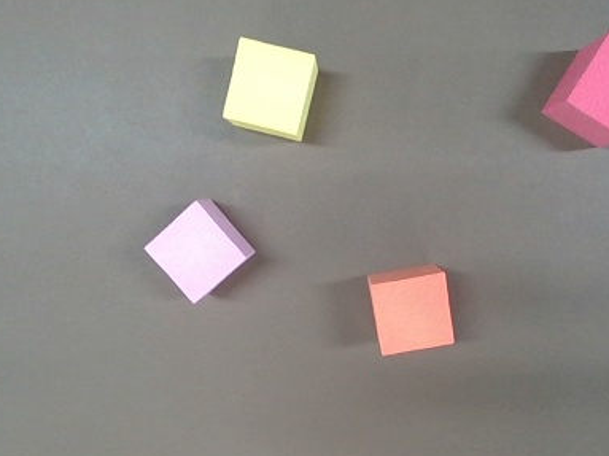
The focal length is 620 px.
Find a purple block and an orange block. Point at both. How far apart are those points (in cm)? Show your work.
Purple block: at (201, 248), depth ≈ 50.3 cm
Orange block: at (409, 296), depth ≈ 49.9 cm
Offset in the image plane ≈ 17.3 cm
Depth offset = 50.3 - 49.9 = 0.4 cm
Total distance = √(offset in the image plane² + depth offset²) = √(17.3² + 0.4²) = 17.3 cm
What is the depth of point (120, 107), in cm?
54.2
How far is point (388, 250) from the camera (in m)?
0.556
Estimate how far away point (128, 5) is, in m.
0.527
